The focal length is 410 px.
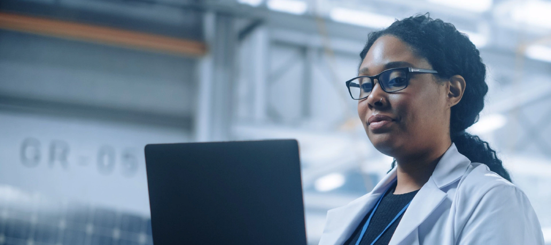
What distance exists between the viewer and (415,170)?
1050 millimetres

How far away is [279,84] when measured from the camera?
14.5 ft

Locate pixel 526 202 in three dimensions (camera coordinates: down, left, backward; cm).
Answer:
(16, -50, -81)

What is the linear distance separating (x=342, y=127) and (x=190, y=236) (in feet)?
12.1

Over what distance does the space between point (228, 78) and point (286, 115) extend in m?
1.19

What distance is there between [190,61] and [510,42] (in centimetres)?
387

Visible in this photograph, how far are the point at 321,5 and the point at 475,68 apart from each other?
323 cm

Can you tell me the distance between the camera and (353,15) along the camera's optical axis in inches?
157

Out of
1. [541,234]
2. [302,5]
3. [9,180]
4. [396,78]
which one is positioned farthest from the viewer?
[302,5]

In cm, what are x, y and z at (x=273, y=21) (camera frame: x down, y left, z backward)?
(-86, 1, -345)

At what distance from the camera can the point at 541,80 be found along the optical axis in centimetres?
484

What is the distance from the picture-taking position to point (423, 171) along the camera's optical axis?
1.03 m

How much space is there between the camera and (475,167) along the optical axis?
939mm

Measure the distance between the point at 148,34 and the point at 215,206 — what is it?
2757 millimetres

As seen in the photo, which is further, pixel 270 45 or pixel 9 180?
pixel 270 45

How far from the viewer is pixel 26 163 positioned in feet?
10.8

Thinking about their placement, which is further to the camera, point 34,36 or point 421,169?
point 34,36

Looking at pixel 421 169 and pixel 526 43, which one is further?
pixel 526 43

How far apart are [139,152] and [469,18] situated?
371 centimetres

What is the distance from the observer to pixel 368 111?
102 cm

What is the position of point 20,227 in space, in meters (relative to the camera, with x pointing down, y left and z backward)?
(0.86, 2.07, -3.30)

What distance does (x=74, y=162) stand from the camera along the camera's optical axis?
3381mm

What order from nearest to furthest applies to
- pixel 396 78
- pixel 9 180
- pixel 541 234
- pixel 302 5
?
pixel 541 234
pixel 396 78
pixel 9 180
pixel 302 5
